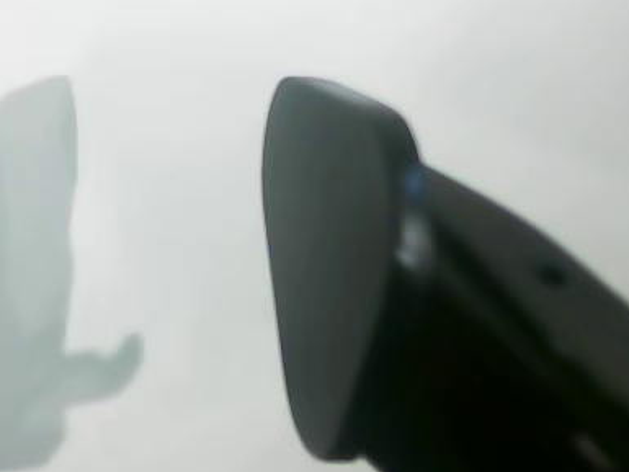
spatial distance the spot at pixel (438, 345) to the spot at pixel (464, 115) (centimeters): 14.7
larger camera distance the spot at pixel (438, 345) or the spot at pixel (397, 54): spot at pixel (397, 54)
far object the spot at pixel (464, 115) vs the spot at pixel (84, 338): spot at pixel (464, 115)
